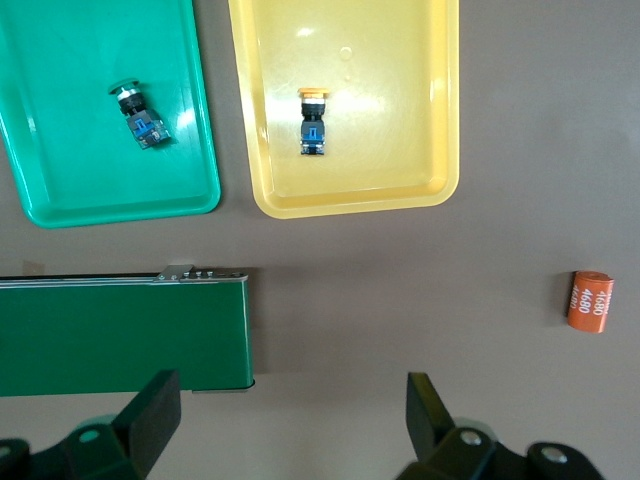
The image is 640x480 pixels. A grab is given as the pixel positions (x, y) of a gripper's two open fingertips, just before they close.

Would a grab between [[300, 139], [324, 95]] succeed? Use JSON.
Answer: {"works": false, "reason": "too_narrow"}

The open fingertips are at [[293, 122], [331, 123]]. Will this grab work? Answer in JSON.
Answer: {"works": true}

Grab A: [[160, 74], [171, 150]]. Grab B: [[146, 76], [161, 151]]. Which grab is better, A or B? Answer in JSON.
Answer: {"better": "B", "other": "slips"}

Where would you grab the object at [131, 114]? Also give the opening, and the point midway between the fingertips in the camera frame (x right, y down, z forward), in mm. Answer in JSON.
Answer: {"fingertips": [[112, 117], [164, 94]], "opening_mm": 72, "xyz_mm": [-228, -168, 476]}

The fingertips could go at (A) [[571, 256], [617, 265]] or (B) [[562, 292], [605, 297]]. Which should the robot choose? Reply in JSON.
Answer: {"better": "B", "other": "misses"}

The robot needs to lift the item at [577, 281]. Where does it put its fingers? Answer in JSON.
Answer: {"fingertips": [[568, 328], [579, 270]]}

